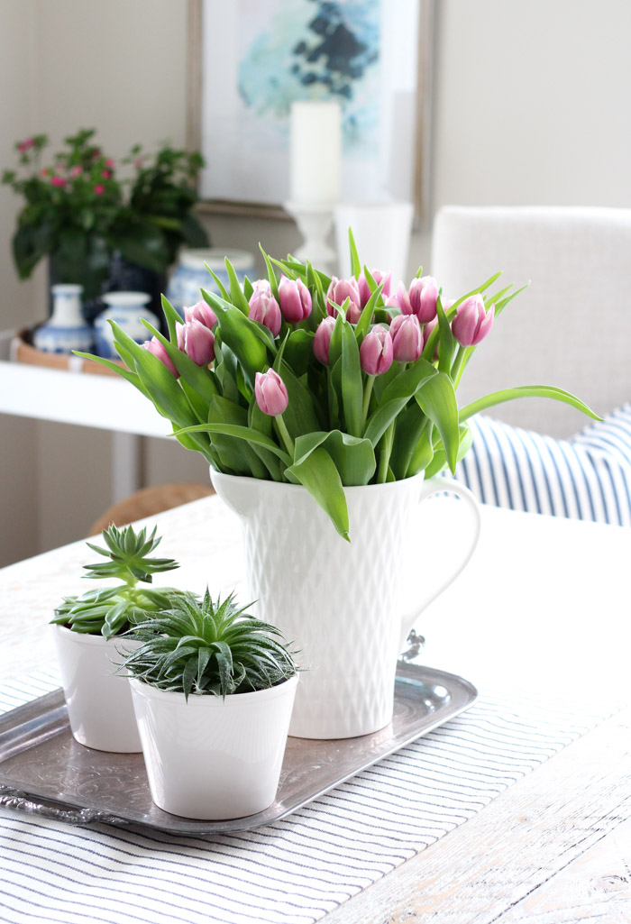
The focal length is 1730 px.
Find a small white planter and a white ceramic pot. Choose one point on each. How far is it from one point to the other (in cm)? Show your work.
Small white planter: at (213, 748), depth ~ 122.4 cm
White ceramic pot: at (338, 590), depth ~ 130.7 cm
Difference across the image ~ 13.9 cm
Depth difference = 130.7 - 122.4 = 8.3 cm
Straight-line distance = sqrt(difference across the image**2 + depth difference**2) = sqrt(13.9**2 + 8.3**2) = 16.2 cm
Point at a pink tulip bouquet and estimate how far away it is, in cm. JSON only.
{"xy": [322, 377], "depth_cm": 129.5}
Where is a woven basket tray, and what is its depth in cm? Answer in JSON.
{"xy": [53, 359], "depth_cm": 294.0}
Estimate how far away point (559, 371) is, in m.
2.483
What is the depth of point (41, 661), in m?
1.432
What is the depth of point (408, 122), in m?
3.038
